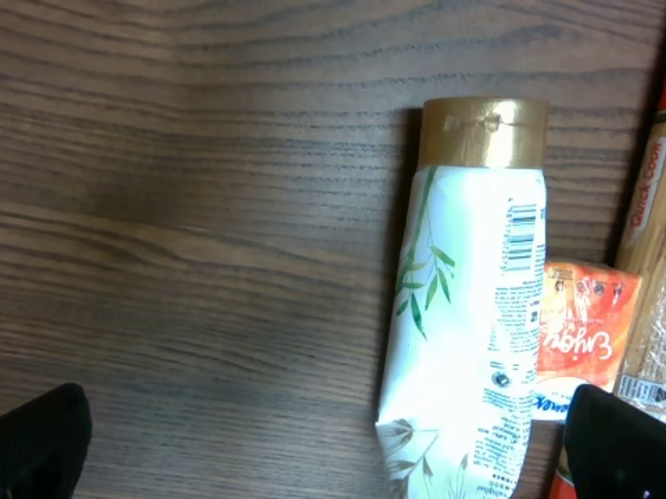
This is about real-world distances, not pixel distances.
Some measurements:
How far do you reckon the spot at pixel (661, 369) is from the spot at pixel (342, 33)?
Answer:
The distance is about 20.5 cm.
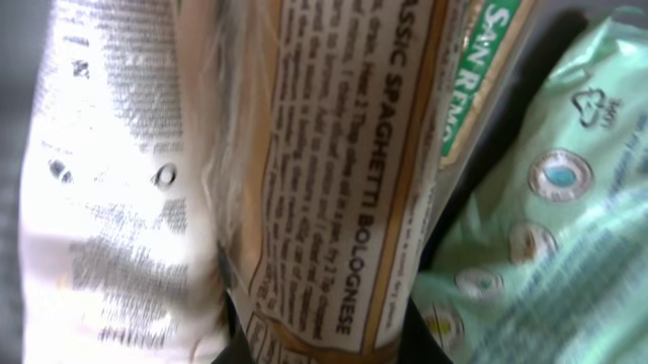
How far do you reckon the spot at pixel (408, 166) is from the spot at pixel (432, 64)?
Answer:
The distance is about 1.6 cm.
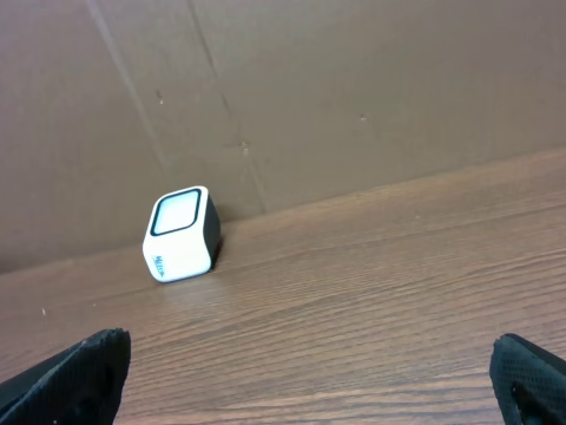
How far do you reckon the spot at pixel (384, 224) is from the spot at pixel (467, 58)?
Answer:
The distance is about 26.2 cm.
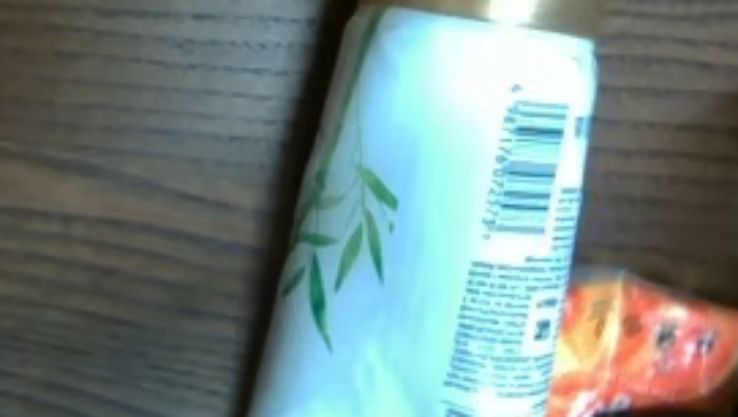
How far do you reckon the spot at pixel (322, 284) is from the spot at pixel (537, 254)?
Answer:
The distance is about 4.4 cm.
